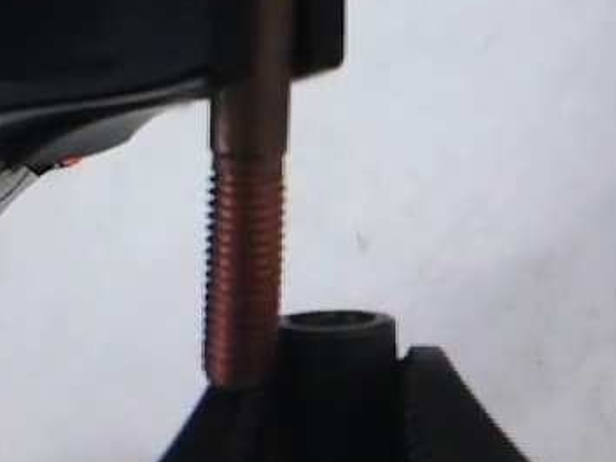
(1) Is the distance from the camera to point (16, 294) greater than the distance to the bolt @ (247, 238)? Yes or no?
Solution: Yes.
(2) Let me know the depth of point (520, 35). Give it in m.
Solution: 0.465 m.
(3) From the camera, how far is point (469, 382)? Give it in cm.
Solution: 36.1 cm.
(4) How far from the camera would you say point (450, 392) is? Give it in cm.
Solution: 10.4 cm.
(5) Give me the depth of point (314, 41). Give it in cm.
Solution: 10.2 cm.
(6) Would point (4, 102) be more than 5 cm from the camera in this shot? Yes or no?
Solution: Yes.
